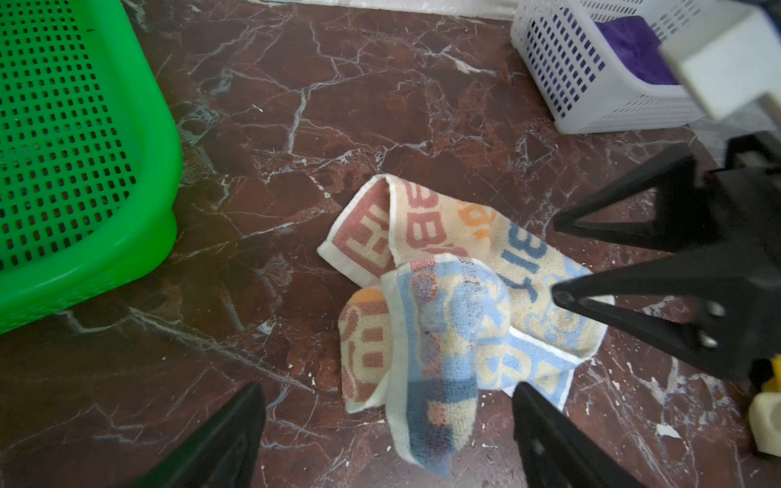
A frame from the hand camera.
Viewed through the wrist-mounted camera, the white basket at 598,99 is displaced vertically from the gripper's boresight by eight centimetres up.
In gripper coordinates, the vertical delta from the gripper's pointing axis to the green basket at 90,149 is five centimetres up.
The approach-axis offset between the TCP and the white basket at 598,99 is twenty-nine centimetres.
